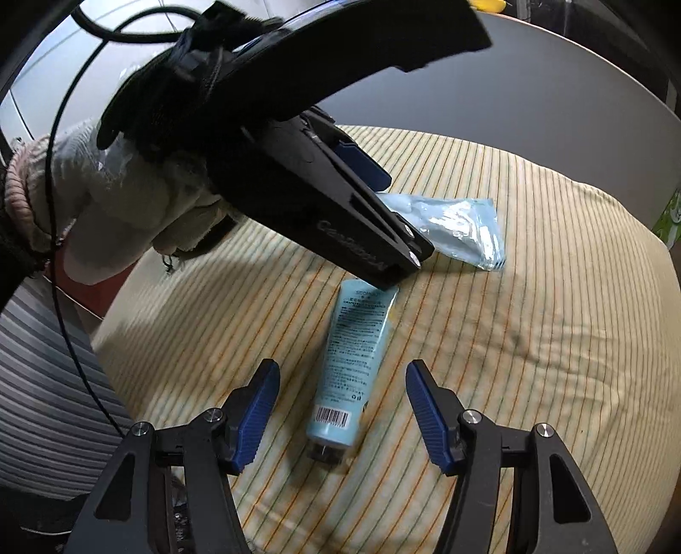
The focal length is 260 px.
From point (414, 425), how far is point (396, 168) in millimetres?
210

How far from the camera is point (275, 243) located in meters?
0.197

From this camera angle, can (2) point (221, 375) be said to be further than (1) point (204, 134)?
Yes

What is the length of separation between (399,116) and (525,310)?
609 millimetres

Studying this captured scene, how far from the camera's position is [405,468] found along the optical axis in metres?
0.104

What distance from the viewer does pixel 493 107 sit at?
0.400 meters

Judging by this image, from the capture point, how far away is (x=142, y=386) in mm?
153

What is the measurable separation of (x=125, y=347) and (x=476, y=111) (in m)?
0.727

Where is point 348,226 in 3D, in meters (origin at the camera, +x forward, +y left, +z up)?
(0.082, -0.002, 0.021)

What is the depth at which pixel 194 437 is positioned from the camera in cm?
6.2

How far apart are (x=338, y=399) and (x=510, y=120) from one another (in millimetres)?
645

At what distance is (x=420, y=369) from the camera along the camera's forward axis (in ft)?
0.343

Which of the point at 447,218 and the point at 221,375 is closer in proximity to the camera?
the point at 221,375

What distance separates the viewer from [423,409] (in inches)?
3.57

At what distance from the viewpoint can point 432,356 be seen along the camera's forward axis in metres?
0.131

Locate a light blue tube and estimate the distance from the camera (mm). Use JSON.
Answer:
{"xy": [353, 367], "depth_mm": 127}

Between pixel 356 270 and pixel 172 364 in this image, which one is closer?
pixel 356 270

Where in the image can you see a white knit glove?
[128, 200]

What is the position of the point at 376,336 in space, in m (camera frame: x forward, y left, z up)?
(0.135, -0.018, -0.022)
